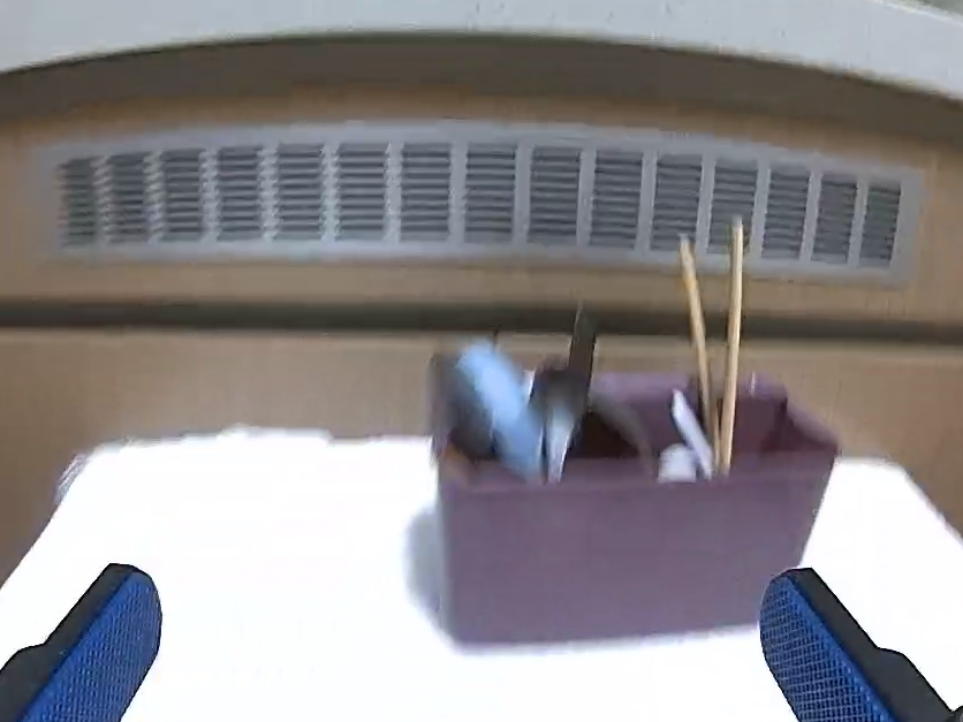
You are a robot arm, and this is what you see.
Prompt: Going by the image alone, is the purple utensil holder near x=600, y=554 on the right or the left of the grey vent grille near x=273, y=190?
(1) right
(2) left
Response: 1

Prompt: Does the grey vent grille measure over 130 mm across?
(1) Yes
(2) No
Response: 2

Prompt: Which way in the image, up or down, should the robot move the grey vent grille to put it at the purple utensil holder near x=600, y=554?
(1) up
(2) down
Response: 2

